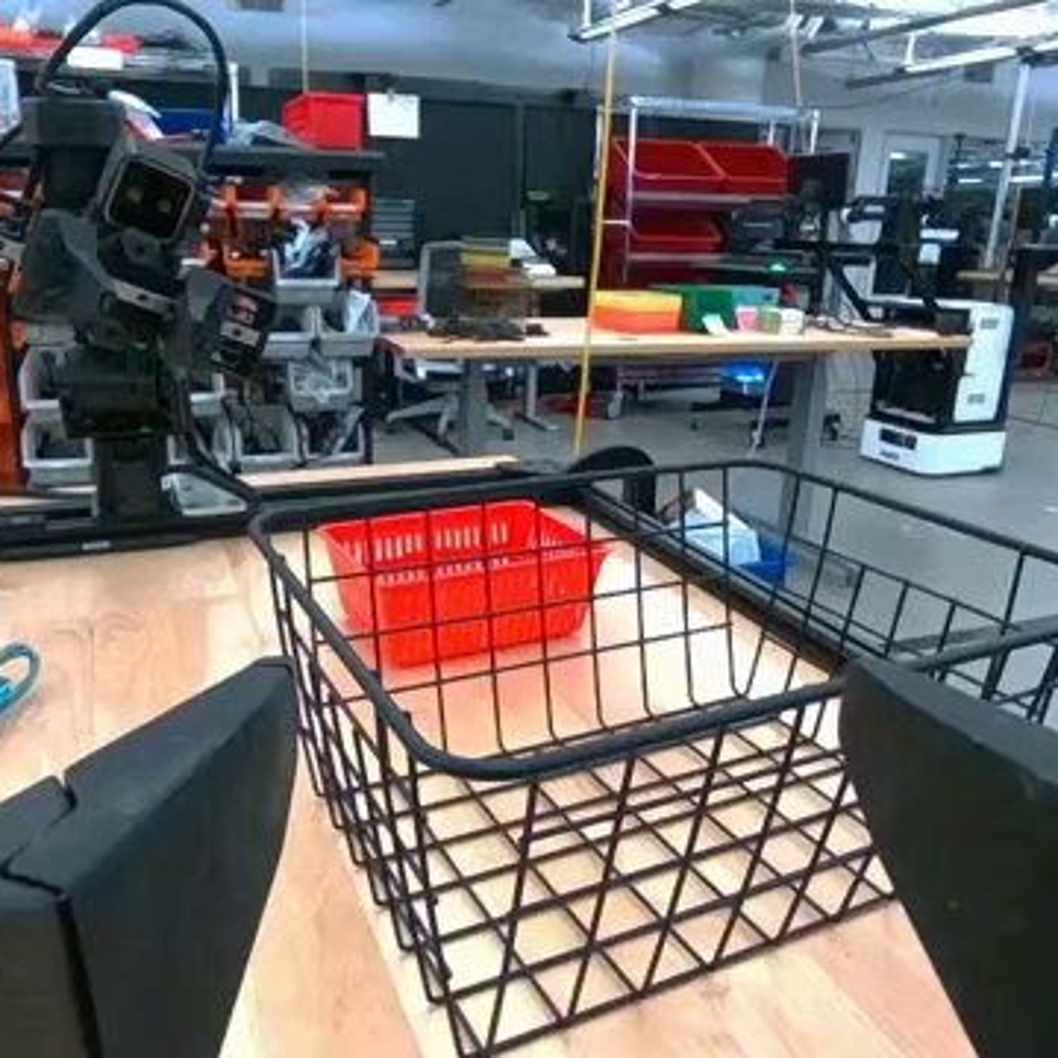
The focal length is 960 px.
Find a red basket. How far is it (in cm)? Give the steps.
Pixel: (327, 113)
Edges: (286, 121), (362, 121)
Apparent span = 362 - 286 = 76 px
Actual span ~ 18.5 cm
Depth = focal length * actual span / apparent span = 960 * 18.5 / 76 = 233.7 cm
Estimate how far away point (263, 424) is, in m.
2.327
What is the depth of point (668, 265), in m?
4.120
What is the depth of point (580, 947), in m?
0.328
